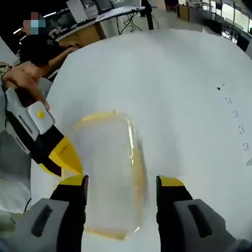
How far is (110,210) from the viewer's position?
0.529 feet

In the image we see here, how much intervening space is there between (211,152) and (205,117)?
80mm

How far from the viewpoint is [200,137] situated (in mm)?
187

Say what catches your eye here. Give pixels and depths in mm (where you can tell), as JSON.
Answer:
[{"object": "clear plastic food container", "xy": [107, 173]}, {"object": "white desk", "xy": [183, 94], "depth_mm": 236}]

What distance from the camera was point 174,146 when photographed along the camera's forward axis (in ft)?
0.630

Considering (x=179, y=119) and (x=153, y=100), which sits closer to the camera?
(x=179, y=119)

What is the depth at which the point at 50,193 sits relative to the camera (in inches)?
7.43

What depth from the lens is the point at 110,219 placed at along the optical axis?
15.2cm

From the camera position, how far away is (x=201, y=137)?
0.187m

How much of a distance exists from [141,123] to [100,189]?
0.154 m

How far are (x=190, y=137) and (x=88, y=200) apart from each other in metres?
0.238

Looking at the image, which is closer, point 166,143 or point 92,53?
point 166,143

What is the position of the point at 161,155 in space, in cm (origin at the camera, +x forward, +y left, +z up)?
(19.1, -6.5, -5.3)

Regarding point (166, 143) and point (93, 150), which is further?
point (93, 150)

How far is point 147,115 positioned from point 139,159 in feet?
0.304

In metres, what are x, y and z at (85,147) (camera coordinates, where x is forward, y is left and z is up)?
(0.225, 0.086, -0.047)

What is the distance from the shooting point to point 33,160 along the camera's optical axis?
0.237m

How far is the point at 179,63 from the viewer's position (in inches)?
11.34
